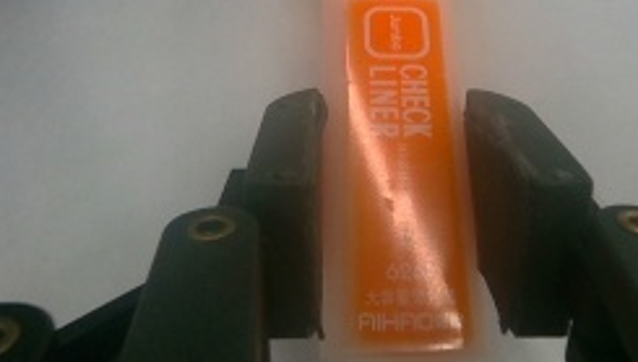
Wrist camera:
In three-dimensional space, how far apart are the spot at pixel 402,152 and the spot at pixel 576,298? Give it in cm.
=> 3.1 cm
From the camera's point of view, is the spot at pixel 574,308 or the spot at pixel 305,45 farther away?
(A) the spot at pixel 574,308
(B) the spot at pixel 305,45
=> B
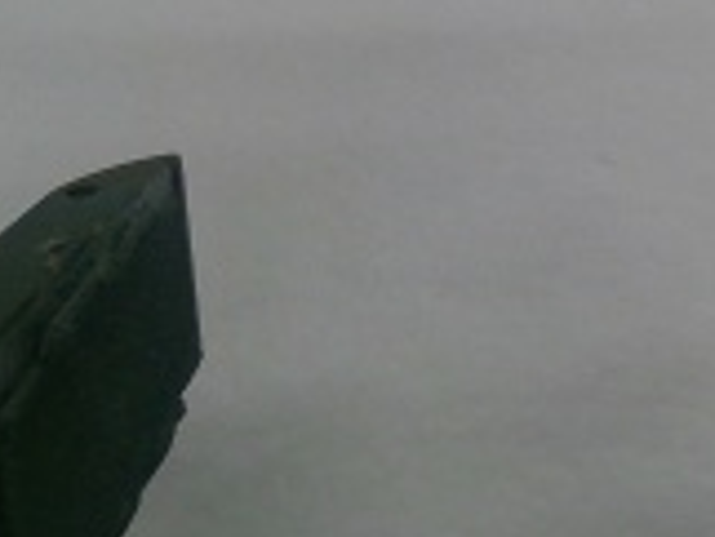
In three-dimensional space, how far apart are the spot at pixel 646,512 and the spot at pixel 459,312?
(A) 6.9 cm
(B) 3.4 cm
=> B
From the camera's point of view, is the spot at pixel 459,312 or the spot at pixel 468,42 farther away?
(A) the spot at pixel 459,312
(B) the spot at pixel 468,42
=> B
